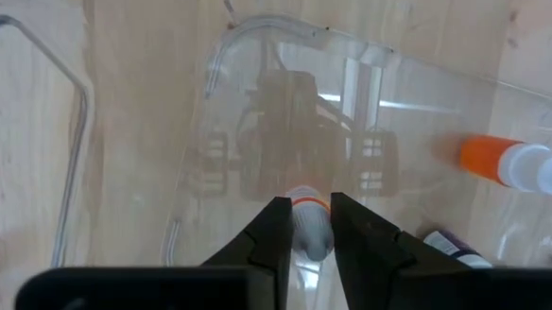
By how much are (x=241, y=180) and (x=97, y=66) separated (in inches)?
3.27

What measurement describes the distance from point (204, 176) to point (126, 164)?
0.121ft

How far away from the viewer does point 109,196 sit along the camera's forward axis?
0.146 m

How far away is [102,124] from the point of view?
141mm

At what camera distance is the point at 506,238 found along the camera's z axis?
0.151 meters

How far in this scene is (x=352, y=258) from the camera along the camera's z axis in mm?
81

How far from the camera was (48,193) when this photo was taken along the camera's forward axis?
0.477 feet

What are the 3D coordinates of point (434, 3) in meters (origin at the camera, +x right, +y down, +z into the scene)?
(0.071, -0.068, 0.134)

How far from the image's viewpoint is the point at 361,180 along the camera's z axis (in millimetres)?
149

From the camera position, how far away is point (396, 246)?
65 mm

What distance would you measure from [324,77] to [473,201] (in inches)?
3.78

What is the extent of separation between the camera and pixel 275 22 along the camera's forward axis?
0.447ft

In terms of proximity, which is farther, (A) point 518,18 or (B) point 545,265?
(B) point 545,265

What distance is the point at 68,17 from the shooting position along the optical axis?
0.436ft

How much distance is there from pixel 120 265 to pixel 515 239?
0.654 feet

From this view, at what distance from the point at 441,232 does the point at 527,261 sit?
0.168 feet

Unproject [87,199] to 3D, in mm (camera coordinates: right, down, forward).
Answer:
(-90, 21, 146)

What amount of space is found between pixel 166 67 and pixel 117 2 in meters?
0.034

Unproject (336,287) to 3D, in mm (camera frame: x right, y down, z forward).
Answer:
(31, 69, 157)
